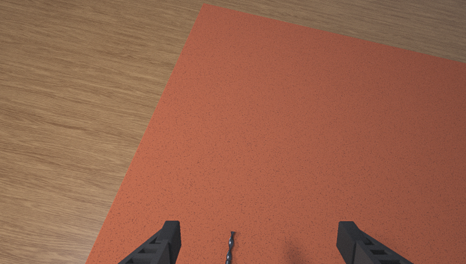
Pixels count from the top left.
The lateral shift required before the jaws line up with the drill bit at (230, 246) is 2.2cm to the left.
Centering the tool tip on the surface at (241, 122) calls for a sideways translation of 0.5cm to the left.
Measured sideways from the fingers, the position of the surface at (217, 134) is 5.0cm to the left.
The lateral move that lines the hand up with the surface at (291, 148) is 9.0cm to the right.
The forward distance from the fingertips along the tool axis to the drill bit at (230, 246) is 18.8cm.
